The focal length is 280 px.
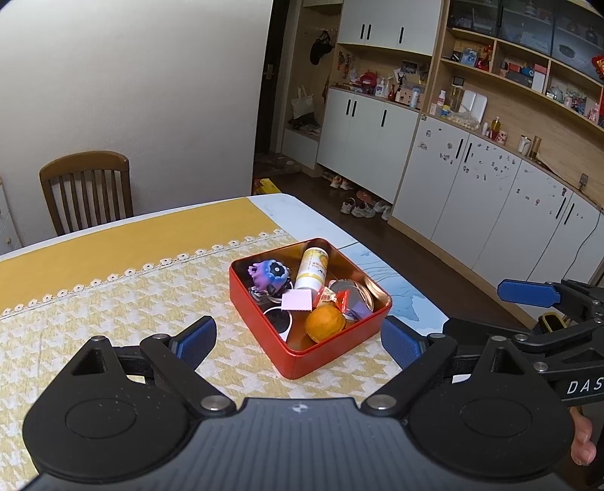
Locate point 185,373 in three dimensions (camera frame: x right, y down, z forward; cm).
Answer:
(-3.2, 3.5, 7.1)

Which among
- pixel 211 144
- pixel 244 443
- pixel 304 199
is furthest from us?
pixel 304 199

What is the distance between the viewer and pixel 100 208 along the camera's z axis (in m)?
0.974

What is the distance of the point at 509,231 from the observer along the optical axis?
145.8cm

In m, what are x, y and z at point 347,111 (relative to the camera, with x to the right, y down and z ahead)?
(0.423, -1.228, 2.246)

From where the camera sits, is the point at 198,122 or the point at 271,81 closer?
the point at 198,122

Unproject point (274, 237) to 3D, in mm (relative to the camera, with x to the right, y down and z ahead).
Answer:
(-50, -29, 577)

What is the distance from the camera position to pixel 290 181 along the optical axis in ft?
8.922

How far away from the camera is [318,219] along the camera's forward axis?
0.673m

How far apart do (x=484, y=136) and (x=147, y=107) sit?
192.9 cm

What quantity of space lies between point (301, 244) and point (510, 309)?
1881 millimetres

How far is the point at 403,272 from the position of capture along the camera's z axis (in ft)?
5.794

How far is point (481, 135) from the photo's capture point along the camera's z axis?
4.838ft

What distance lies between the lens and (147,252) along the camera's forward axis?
18.84 inches

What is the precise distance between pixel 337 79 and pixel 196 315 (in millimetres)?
2630

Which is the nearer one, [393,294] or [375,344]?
[375,344]

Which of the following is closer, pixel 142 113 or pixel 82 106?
pixel 82 106

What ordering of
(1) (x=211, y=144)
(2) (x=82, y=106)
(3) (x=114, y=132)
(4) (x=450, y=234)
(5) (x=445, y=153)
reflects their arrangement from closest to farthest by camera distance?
1. (2) (x=82, y=106)
2. (3) (x=114, y=132)
3. (1) (x=211, y=144)
4. (5) (x=445, y=153)
5. (4) (x=450, y=234)

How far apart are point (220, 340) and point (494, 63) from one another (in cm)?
215.2

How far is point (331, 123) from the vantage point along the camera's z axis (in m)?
2.440

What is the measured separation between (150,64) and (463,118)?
1.929m

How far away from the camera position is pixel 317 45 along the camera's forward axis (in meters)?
2.504

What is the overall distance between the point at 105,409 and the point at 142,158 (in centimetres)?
127.2
